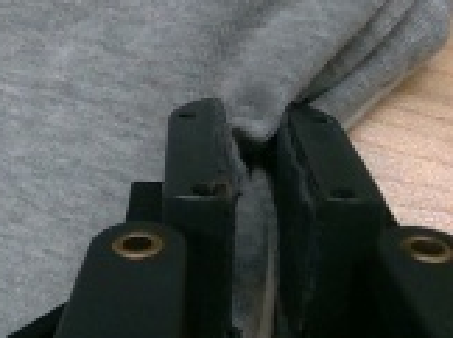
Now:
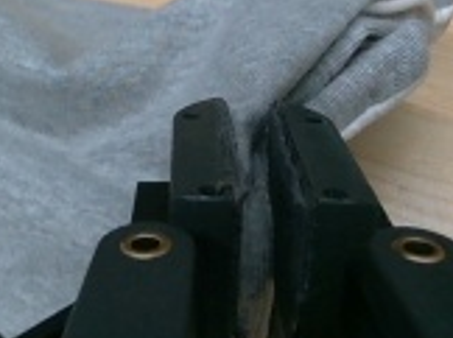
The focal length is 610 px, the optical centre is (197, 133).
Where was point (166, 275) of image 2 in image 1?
on the gripper
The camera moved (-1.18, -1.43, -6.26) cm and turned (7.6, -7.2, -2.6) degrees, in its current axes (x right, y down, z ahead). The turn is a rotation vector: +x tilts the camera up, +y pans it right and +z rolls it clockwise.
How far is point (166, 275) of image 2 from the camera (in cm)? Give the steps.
In image 1: it moves with the camera, so can't triangulate
Estimated depth ≈ 6.7 cm
